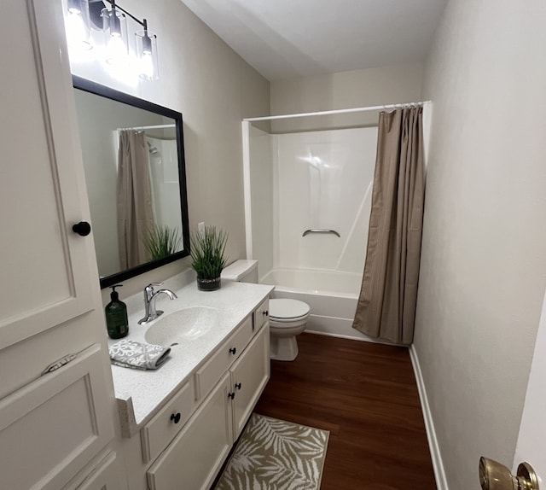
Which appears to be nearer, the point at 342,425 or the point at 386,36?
the point at 342,425

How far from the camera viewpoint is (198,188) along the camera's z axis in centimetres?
204

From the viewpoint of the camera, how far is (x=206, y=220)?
214cm

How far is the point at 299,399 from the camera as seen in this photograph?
2002 millimetres

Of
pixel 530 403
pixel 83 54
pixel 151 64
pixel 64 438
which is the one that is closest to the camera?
pixel 530 403

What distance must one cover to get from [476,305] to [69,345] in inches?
47.5

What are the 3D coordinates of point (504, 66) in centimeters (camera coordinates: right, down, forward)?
(70, -54, 92)

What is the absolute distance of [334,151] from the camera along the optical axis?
3193 millimetres

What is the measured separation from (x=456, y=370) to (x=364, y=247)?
2.09 meters

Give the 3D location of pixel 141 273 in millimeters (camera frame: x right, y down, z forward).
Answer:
(-687, 149, 1580)

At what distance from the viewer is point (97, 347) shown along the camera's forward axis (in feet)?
2.24

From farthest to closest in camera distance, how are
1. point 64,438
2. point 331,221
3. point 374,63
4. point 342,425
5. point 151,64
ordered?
point 331,221 → point 374,63 → point 342,425 → point 151,64 → point 64,438

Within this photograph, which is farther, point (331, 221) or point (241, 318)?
point (331, 221)

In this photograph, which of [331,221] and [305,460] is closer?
[305,460]

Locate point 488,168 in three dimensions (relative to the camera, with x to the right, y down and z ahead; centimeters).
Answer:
(72, -26, 101)

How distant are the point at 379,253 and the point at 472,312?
144 cm

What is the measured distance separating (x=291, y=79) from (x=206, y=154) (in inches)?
61.6

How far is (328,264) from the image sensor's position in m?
3.44

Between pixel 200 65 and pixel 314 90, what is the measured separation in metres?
1.44

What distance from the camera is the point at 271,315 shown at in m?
2.31

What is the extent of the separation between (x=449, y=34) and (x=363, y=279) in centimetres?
177

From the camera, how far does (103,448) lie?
0.73 m

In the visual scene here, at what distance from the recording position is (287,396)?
2.03 m
